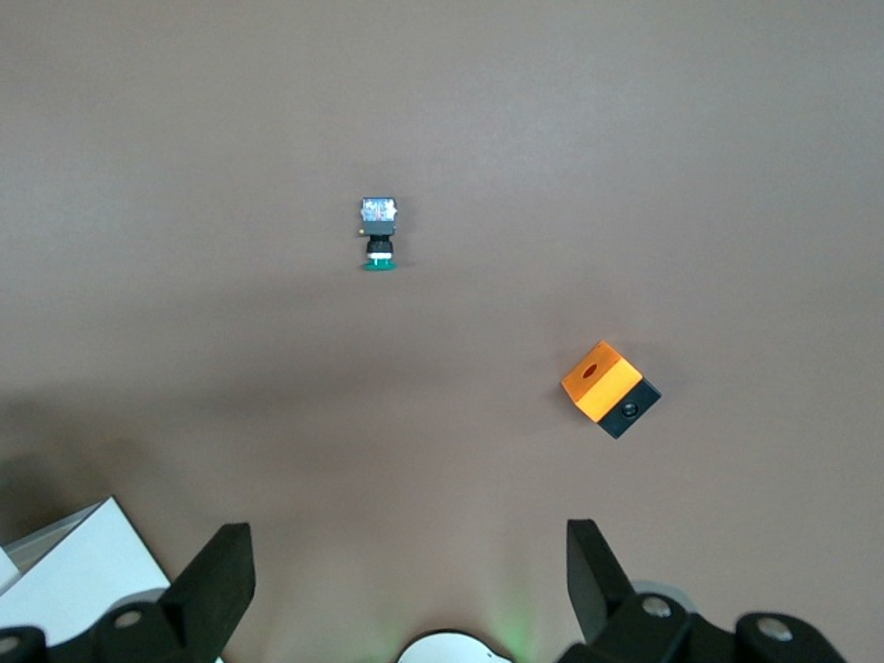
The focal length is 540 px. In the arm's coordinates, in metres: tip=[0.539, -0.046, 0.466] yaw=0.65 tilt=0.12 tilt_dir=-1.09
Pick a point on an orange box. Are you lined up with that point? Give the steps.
Orange box: pixel (609, 388)
Spot straight below the gripper: (440, 291)
Gap right in the image ≈ 0.181 m
Gap up in the image ≈ -0.096 m
Image right, in the arm's axes = (cos(yaw), sin(yaw)) = (cos(0.65), sin(0.65)) = (0.796, 0.605)
Image up, in the arm's axes = (-sin(yaw), cos(yaw)) = (-0.605, 0.796)
Move = gap right × image right + gap up × image up = 0.181 × (0.796, 0.605) + (-0.096) × (-0.605, 0.796) = (0.202, 0.033) m
Target = tip + move = (0.539, -0.046) + (0.202, 0.033) = (0.741, -0.013) m
Distance to move = √(0.202² + 0.033²) = 0.205 m
Lined up (within 0.02 m)? 0.205 ≥ 0.02, so no
